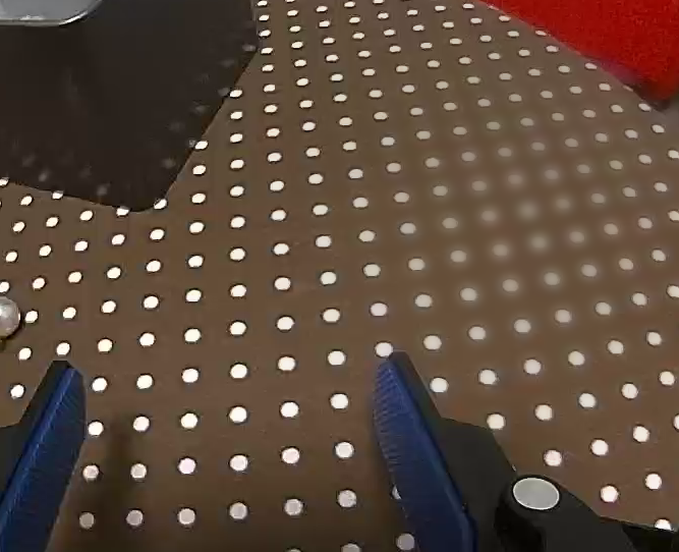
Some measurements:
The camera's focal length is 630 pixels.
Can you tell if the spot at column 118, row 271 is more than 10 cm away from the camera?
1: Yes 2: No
1: Yes
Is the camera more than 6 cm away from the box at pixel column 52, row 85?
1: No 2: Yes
2: Yes
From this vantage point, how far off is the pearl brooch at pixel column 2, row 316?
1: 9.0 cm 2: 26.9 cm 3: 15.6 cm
3: 15.6 cm
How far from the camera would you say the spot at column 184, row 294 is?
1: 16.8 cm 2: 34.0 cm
1: 16.8 cm
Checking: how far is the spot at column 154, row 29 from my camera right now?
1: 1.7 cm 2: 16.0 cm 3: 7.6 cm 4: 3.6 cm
2: 16.0 cm
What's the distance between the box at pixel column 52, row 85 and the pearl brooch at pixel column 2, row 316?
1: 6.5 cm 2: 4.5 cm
1: 6.5 cm
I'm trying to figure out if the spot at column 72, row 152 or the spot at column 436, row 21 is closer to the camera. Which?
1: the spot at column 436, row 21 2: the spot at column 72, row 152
2: the spot at column 72, row 152
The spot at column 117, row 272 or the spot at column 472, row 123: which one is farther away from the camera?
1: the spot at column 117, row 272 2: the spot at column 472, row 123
2: the spot at column 472, row 123
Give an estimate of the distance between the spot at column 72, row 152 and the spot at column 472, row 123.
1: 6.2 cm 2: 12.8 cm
2: 12.8 cm
